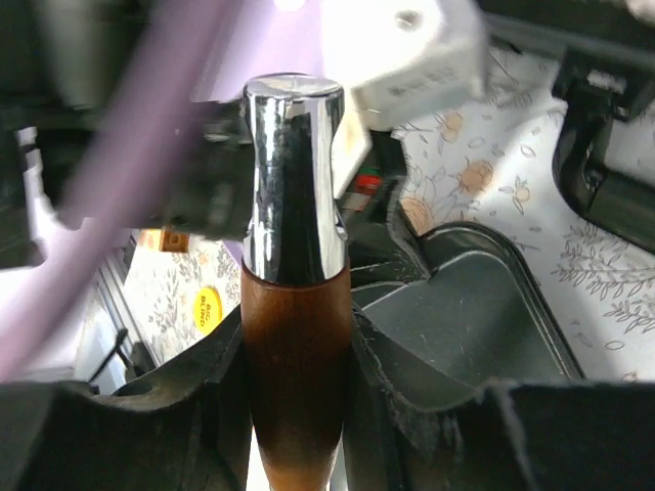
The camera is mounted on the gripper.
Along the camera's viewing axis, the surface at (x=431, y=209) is 28.7 centimetres out.
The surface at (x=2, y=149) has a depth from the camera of 13.9 centimetres.
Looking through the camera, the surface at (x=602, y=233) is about 22.0 centimetres away.
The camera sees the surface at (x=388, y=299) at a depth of 30.6 centimetres.
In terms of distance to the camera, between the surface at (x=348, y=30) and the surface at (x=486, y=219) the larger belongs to the surface at (x=486, y=219).
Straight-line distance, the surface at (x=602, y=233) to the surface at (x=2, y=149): 25.4 centimetres.
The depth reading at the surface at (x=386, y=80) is 13.6 centimetres.
